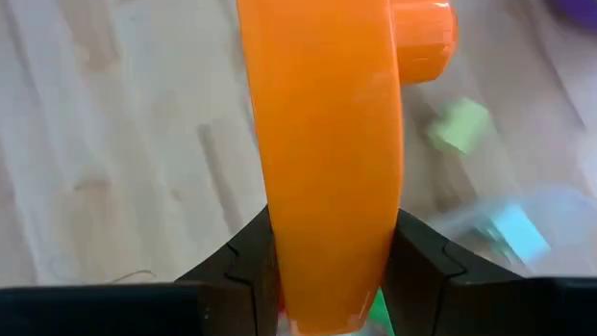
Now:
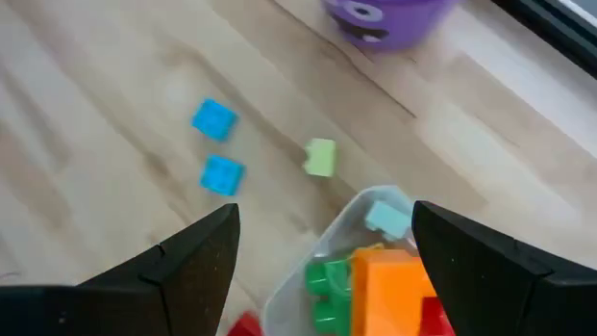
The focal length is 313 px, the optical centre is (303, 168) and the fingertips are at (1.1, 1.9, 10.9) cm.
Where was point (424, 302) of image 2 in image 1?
out of view
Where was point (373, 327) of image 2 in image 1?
out of view
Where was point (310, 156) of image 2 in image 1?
[452, 117]
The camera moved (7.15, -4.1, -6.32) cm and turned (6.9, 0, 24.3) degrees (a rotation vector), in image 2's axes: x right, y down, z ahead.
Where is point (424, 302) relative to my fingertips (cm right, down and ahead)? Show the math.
Same point in image 1: out of view, so can't triangulate
Depth ≈ 20.9 cm
Right of the camera = (x - centre x) · depth / focal length = (424 - 303) · 20.9 / 313 = 8.1 cm
Down from the camera = (y - centre y) · depth / focal length = (302 - 168) · 20.9 / 313 = 8.9 cm
From the fingertips = (right, down, depth) - fingertips = (8.1, 8.9, 20.9) - (1.1, 1.9, 10.9) = (7.0, 7.0, 10.0) cm
Between the fingers? no
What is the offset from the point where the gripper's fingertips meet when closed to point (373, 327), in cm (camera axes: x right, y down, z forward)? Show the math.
Same point in image 1: out of view, so can't triangulate
Depth ≈ 19.9 cm
Right of the camera = (x - centre x) · depth / focal length = (373 - 303) · 19.9 / 313 = 4.5 cm
Down from the camera = (y - centre y) · depth / focal length = (327 - 168) · 19.9 / 313 = 10.1 cm
From the fingertips = (right, down, depth) - fingertips = (4.5, 10.1, 19.9) - (1.1, 1.9, 10.9) = (3.4, 8.2, 9.0) cm
Between the fingers? no
